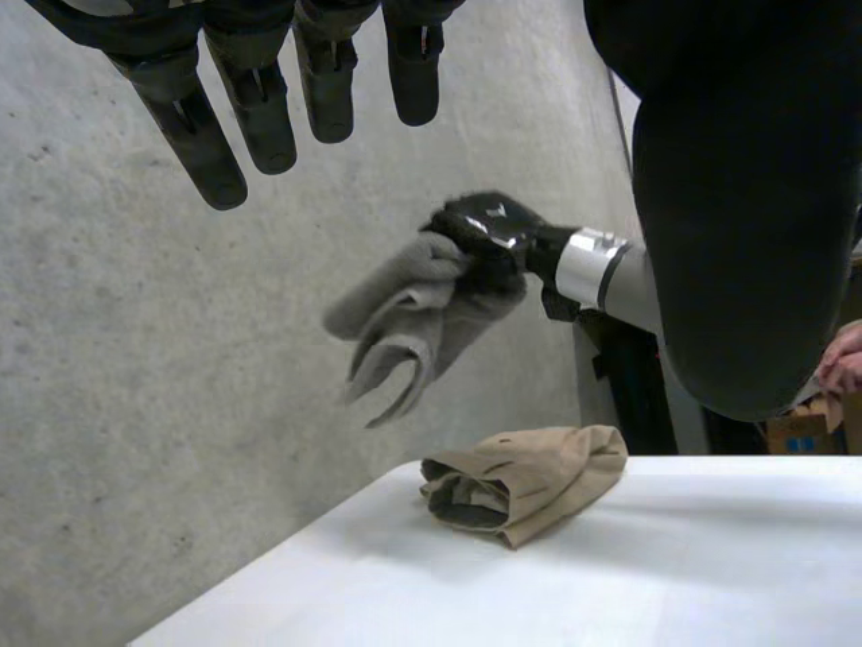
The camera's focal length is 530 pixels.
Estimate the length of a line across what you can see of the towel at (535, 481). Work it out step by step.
Actual span ≈ 26.6 cm
Opposite edges: (433, 514), (626, 453)
Span in the image = √((626 - 433)² + (514 - 453)²) = 202 px
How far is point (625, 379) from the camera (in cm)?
194.4
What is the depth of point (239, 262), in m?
0.794
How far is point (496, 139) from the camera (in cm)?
152.1
